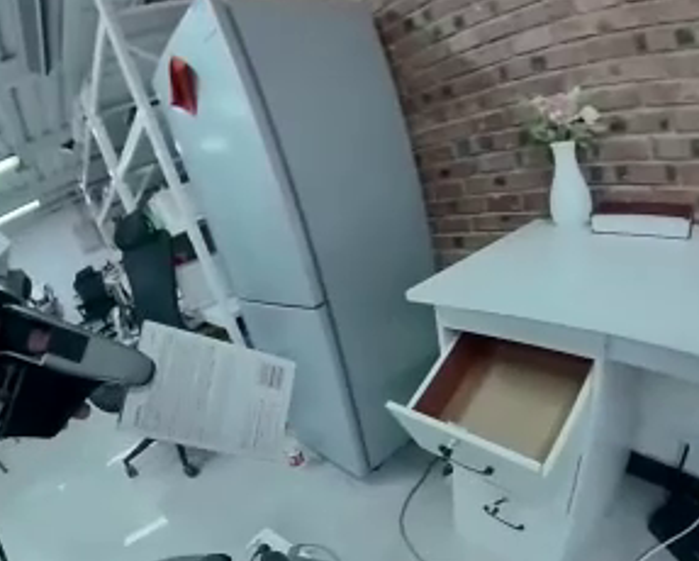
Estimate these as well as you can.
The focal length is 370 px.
**closer one? the box @ (213, 389) / point (25, 232)
[A] point (25, 232) [B] the box @ (213, 389)**
B

**Report the depth value at point (149, 520).
[A] 244.6 centimetres [B] 124.6 centimetres [C] 63.4 centimetres [D] 480.4 centimetres**
B

**What's the camera depth reading for point (366, 303)?
[A] 128.9 centimetres [B] 64.1 centimetres**
A

